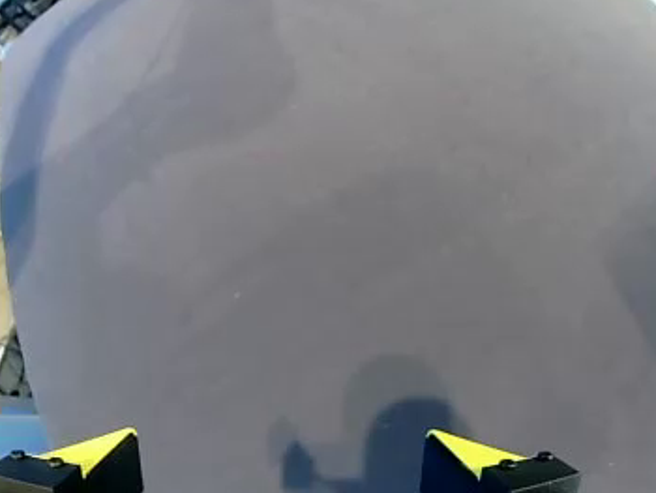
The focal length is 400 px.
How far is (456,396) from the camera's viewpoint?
0.24m

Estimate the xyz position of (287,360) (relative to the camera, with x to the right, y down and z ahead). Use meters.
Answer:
(-0.028, 0.081, 0.271)

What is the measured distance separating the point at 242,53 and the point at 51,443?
0.45 meters

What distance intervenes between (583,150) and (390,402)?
271 mm

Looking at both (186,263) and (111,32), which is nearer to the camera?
(186,263)

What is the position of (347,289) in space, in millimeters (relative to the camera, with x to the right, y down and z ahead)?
(14, 31, 283)

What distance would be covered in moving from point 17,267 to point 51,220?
0.237 ft

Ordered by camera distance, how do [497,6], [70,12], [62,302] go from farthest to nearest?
[70,12] → [497,6] → [62,302]

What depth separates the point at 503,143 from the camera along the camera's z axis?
305mm

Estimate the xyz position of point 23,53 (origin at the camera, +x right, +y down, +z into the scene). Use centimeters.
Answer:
(-60.3, -43.1, 56.3)

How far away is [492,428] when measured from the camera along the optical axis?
0.761ft

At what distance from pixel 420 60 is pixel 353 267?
219 millimetres

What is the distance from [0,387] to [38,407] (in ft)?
2.62

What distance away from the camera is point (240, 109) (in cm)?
36.1

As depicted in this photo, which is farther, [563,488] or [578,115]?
[578,115]

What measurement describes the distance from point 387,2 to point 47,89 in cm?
50.6

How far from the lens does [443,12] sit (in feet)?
1.22

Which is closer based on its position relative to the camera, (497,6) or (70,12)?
(497,6)

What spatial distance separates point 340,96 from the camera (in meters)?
0.35

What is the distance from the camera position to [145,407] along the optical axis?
0.897ft

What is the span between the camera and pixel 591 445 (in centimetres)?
21.2

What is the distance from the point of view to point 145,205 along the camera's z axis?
1.122ft

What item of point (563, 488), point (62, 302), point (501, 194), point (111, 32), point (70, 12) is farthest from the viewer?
point (70, 12)
